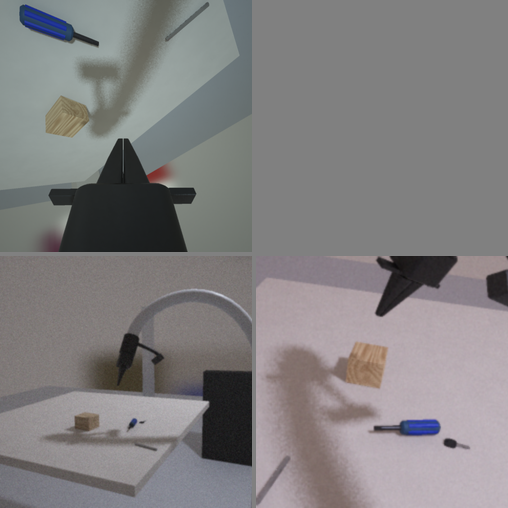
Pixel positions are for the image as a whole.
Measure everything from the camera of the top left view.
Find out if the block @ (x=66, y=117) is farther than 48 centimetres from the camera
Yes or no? No
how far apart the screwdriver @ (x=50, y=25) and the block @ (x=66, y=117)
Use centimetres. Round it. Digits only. 15
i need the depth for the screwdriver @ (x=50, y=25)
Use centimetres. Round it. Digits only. 18
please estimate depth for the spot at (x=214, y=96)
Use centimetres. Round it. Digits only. 220
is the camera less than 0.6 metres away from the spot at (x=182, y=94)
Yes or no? Yes
